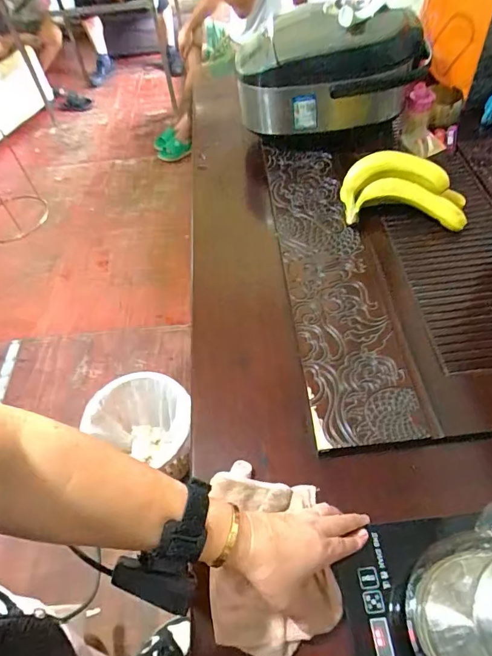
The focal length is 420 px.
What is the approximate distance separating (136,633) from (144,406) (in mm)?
551

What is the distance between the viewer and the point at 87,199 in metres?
2.172

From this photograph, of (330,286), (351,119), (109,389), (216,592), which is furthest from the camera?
(109,389)

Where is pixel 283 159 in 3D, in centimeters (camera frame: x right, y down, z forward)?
(8.1, -36.0, 88.7)

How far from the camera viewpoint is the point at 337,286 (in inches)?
25.99

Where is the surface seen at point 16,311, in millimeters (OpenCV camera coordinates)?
(-997, -71, 1810)

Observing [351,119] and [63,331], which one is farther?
[63,331]

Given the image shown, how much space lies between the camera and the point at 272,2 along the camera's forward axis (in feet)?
6.378

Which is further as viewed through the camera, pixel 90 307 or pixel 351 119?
pixel 90 307

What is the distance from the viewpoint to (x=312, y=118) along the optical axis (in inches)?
33.00

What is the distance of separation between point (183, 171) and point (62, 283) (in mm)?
824

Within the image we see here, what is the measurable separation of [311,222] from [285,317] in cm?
21.5

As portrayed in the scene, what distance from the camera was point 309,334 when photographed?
610 mm

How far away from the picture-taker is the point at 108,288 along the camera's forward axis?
5.678ft

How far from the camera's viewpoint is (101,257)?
1777 millimetres

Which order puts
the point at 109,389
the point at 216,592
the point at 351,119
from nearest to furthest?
the point at 216,592 → the point at 351,119 → the point at 109,389

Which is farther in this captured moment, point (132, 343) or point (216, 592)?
point (132, 343)

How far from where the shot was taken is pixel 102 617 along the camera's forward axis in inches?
40.66

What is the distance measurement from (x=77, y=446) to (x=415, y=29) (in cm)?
86.4

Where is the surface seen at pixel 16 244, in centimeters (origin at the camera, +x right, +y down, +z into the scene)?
(-108.3, -39.4, 196.7)

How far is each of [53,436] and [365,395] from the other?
0.385 meters

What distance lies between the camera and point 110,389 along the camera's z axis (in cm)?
114.5

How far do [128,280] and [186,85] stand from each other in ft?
4.129
